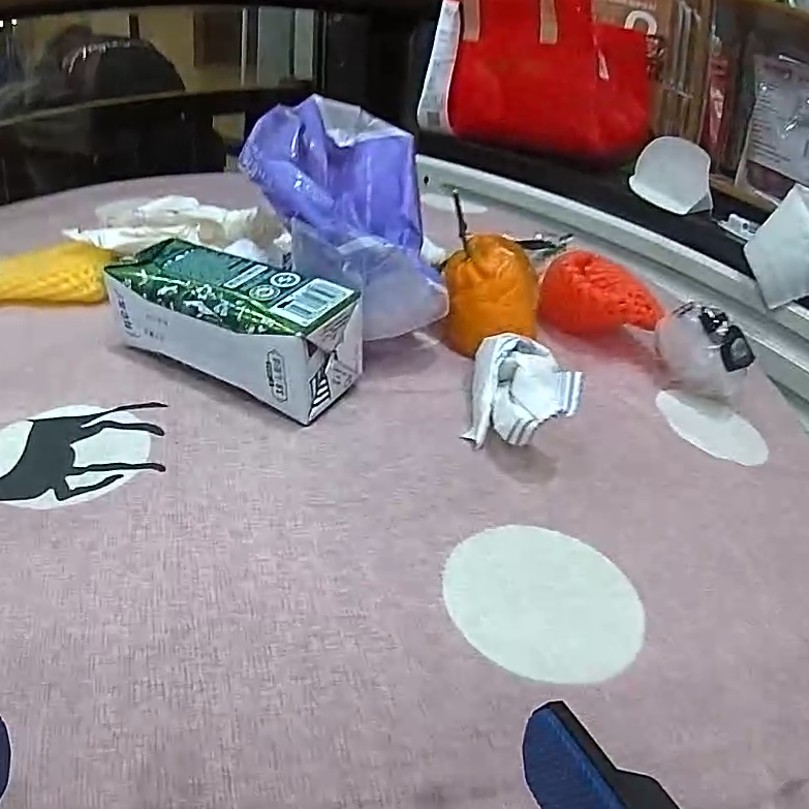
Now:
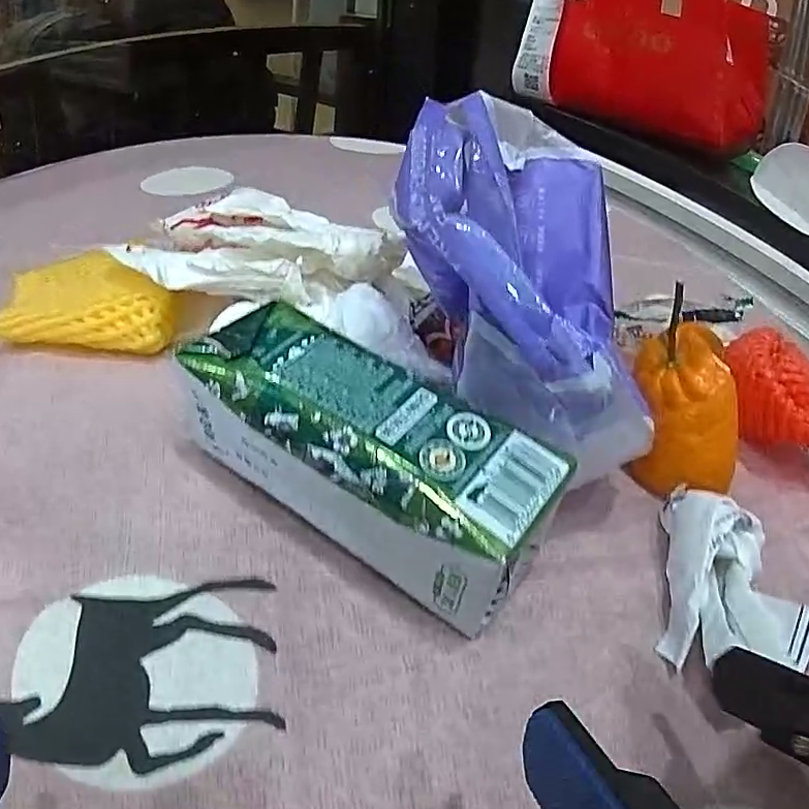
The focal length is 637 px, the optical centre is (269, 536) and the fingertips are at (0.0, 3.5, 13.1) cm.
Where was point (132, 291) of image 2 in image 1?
[81, 260]
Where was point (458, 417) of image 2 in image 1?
[279, 274]
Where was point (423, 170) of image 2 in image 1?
[257, 141]
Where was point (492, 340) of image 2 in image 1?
[303, 230]
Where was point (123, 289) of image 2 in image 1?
[75, 260]
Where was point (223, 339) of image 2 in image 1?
[135, 257]
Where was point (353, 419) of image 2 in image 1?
[210, 280]
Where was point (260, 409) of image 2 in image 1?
[155, 288]
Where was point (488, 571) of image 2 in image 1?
[292, 345]
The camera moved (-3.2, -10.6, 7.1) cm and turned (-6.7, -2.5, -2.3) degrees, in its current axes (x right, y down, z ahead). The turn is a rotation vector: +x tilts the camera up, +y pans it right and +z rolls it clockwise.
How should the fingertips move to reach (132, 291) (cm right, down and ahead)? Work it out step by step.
Match in image 1: (81, 260)
Lens distortion: too large to triangulate
Depth ≈ 26.7 cm
Right of the camera ≈ -6.1 cm
Down from the camera ≈ -11.0 cm
Offset = (right, down, depth) - fingertips = (-6.1, -11.0, 26.7) - (0.0, 3.5, 13.1) = (-6.1, -14.5, 13.6) cm
Would the fingertips close on that exact spot? no
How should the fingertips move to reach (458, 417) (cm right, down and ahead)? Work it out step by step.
Match in image 1: (279, 274)
Lens distortion: too large to triangulate
Depth ≈ 16.7 cm
Right of the camera ≈ 5.2 cm
Down from the camera ≈ -3.2 cm
Offset = (right, down, depth) - fingertips = (5.2, -3.2, 16.7) - (0.0, 3.5, 13.1) = (5.2, -6.7, 3.6) cm
Would the fingertips close on that exact spot? no
